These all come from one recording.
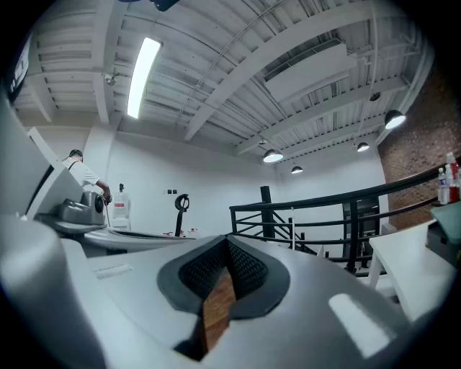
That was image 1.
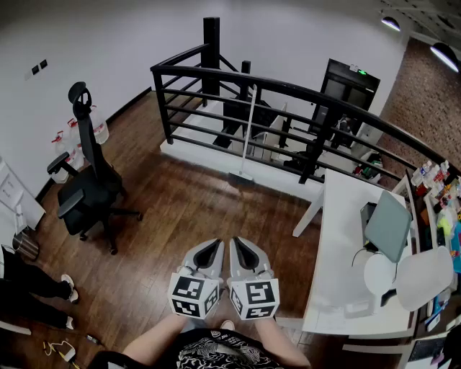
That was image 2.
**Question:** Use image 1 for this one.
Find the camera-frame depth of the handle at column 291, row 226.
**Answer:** 0.96 m

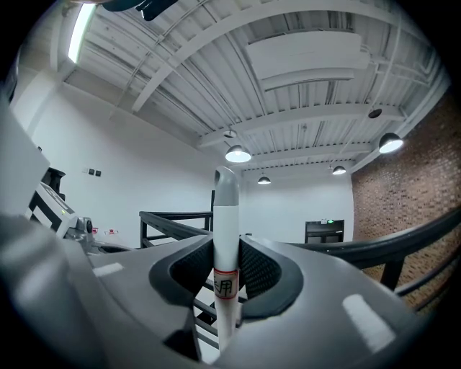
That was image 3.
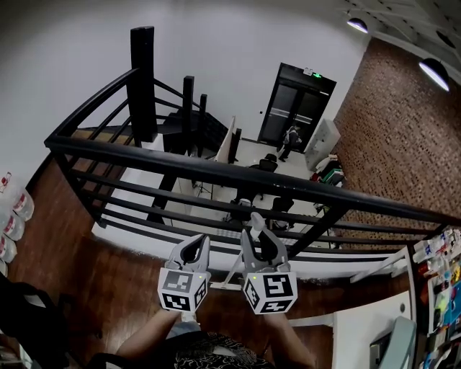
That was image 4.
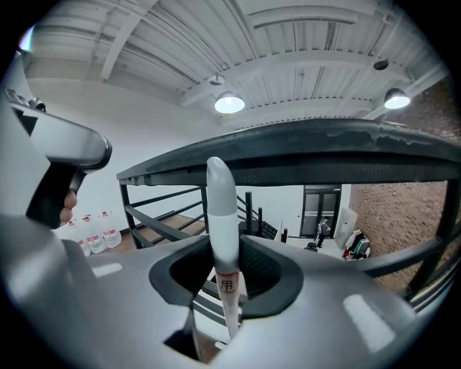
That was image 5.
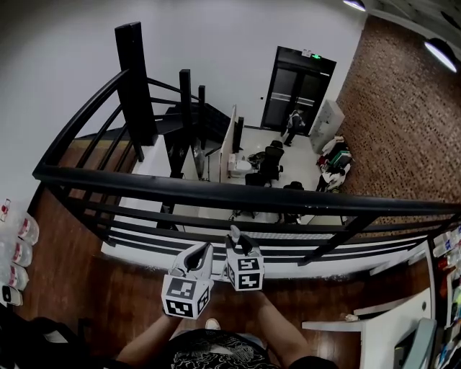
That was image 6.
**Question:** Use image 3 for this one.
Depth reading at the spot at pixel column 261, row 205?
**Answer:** 5.18 m

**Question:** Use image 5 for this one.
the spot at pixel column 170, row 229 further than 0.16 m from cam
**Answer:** yes

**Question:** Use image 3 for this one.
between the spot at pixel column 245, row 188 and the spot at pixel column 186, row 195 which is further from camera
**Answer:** the spot at pixel column 245, row 188

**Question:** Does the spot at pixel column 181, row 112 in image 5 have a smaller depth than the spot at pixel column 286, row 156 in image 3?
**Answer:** yes

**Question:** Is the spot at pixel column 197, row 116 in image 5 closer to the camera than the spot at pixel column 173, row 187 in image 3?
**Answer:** no

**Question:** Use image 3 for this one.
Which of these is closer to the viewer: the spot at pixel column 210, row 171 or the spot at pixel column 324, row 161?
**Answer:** the spot at pixel column 210, row 171

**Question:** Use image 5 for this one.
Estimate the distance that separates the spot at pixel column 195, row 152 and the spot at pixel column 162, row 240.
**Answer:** 1.02 m

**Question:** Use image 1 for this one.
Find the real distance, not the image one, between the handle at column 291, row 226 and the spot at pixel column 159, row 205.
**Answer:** 2.40 m

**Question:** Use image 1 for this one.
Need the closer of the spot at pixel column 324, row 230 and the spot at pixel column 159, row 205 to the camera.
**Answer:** the spot at pixel column 159, row 205

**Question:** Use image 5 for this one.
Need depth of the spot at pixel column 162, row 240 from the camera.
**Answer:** 0.81 m

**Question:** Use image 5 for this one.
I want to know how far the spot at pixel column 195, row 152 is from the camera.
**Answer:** 0.16 m

